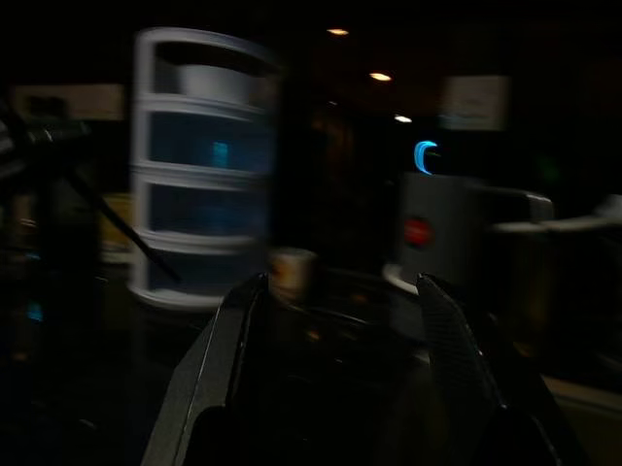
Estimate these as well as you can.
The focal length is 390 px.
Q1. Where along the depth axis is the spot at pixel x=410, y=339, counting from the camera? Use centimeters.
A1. 58.7 centimeters.

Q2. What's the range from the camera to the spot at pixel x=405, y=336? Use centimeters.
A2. 59.1 centimeters.

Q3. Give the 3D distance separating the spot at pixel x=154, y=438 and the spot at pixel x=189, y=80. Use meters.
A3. 0.655 meters.

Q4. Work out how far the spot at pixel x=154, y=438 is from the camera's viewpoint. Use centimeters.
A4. 6.3 centimeters.

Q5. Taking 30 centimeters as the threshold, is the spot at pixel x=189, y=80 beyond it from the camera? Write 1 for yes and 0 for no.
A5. 1

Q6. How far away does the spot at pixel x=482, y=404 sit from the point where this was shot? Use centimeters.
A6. 7.1 centimeters.

